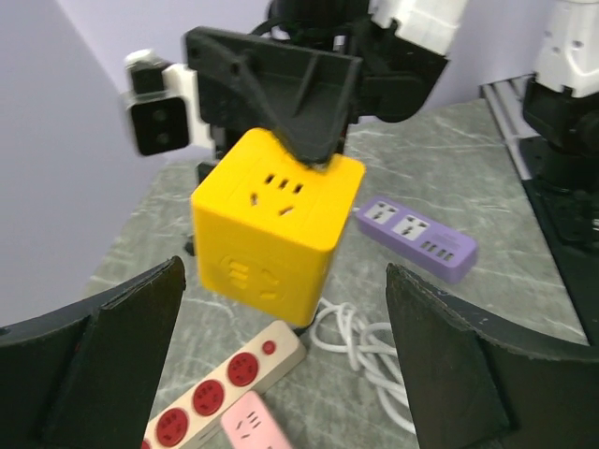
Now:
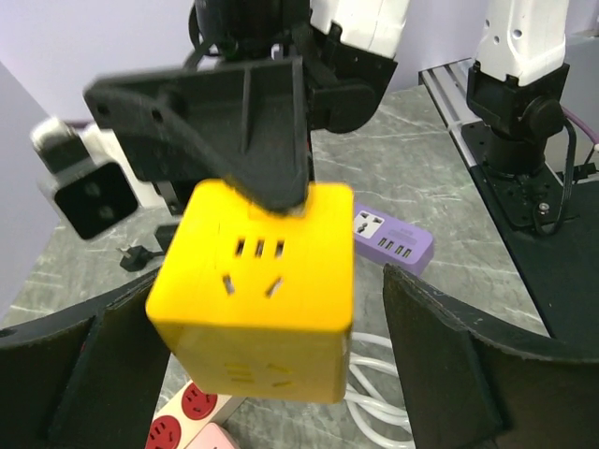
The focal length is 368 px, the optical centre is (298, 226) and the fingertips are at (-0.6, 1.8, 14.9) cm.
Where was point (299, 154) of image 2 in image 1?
[335, 128]
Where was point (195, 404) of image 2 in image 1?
[238, 373]
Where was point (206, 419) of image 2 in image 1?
[247, 387]
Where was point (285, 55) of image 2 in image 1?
[347, 51]
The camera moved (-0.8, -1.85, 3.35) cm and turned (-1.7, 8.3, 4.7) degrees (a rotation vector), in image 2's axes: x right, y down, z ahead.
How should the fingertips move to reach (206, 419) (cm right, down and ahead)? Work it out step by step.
In image 1: (247, 387)
Lens distortion: small
Corrected for the turn = (247, 387) rotated by (1.7, -8.3, -4.7) degrees = (206, 384)
Shift in y = 384 - 419 = -35 px
Pixels from centre = 384 - 226 = 158 px
Depth = (focal length × move down - pixels from centre × move ahead) / shift = (368 × (-1.85) - 158 × 3.35) / (-35) = (-680.8 - 529.3) / (-35) = -1210.1 / (-35) = 34.6 cm
Right of the camera ≈ -8.7 cm
Down from the camera ≈ 18.3 cm
From the fingertips = (right, down, depth) - fingertips = (-8.7, 18.3, 34.6) - (-0.6, 1.8, 14.9) = (-8.1, 16.5, 19.7) cm
Between the fingers? no
